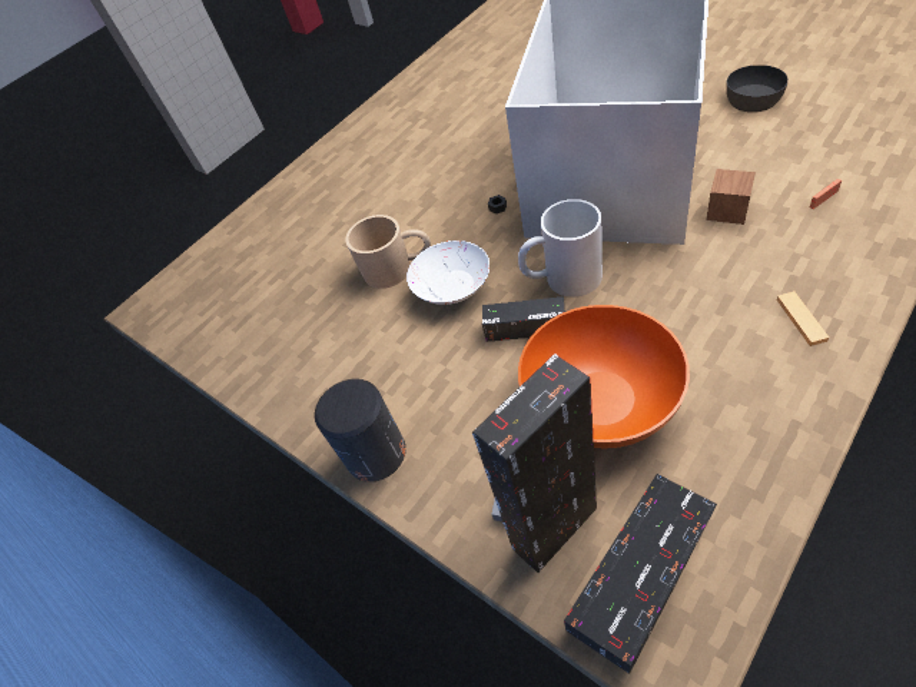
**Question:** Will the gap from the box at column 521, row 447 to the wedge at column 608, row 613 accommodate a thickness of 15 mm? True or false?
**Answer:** true

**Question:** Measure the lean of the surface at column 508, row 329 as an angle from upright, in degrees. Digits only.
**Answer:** 1

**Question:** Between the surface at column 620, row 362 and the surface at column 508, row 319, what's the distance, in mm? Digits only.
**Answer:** 145

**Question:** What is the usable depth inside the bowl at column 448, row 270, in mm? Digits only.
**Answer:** 31

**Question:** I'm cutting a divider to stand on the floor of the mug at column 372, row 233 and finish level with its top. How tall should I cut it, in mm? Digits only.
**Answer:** 73

